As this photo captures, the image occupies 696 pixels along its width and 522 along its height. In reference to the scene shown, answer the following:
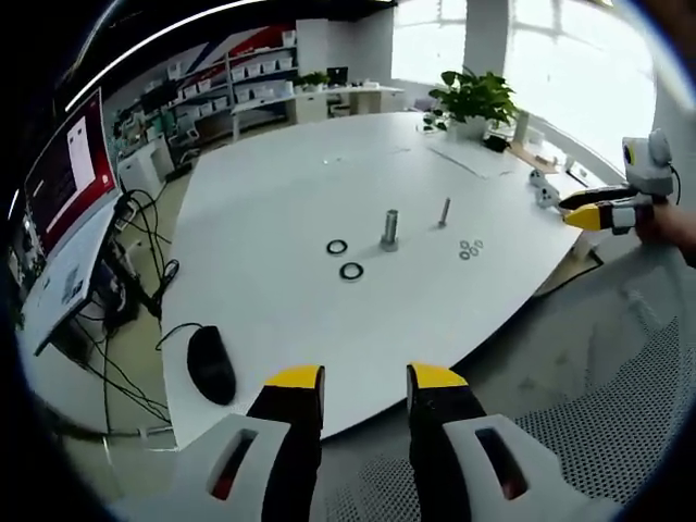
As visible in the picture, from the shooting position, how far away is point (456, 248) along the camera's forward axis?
0.38m

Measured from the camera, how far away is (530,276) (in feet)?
1.10

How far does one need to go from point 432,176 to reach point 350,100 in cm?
419.8

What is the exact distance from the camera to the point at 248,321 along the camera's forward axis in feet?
0.95

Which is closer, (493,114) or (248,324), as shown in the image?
(248,324)

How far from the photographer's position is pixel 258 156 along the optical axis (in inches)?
27.82

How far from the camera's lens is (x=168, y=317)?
11.04 inches

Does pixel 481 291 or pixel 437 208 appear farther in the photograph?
pixel 437 208

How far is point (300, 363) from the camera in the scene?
9.97 inches

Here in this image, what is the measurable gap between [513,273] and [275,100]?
10.392ft

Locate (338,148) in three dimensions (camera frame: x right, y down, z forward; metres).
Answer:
(-0.078, -0.391, 0.703)

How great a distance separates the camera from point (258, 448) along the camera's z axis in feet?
0.14

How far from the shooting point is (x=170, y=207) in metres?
2.13

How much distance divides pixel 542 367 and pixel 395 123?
1.12 meters

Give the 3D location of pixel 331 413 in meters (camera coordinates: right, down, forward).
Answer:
(-0.034, 0.164, 0.214)

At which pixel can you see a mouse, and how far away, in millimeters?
[211, 364], 223 millimeters

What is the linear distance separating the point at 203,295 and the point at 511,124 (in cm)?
140.8

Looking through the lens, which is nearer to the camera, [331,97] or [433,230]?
[433,230]
